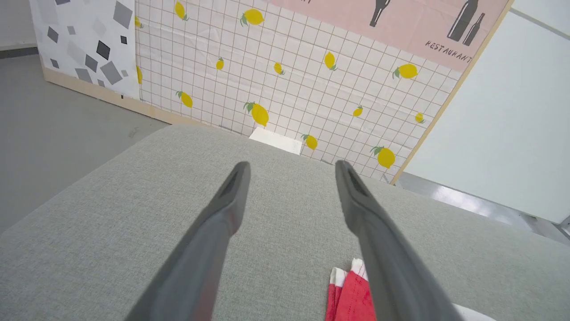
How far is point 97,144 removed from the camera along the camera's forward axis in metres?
0.847

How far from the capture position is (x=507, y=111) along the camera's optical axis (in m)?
0.944

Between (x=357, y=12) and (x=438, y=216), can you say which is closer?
(x=438, y=216)

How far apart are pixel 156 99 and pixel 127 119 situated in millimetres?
183

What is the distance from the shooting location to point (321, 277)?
9.59 inches

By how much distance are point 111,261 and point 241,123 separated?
2.713 ft

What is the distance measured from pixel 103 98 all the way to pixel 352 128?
1.216 meters

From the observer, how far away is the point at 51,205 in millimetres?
247

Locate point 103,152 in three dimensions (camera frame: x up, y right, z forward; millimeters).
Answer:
(3, -702, 820)

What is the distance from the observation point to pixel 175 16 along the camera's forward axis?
812 mm

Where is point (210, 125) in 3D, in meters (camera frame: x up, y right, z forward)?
(0.128, -0.346, 1.021)

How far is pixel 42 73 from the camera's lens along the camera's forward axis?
105.1 cm

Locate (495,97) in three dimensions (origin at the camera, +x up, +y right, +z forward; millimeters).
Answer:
(245, 934, 924)

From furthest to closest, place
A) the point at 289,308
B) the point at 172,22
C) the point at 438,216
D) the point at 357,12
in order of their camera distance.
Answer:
the point at 172,22, the point at 357,12, the point at 438,216, the point at 289,308

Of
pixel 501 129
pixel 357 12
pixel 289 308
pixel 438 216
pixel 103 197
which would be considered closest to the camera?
pixel 289 308

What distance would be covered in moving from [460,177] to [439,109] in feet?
1.810

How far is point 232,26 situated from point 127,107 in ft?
2.262

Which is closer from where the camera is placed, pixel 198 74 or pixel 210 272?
pixel 210 272

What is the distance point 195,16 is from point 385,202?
0.894 metres

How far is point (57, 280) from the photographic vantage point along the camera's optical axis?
0.601ft

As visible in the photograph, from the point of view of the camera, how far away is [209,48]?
85.4 cm

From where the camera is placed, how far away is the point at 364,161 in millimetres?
990
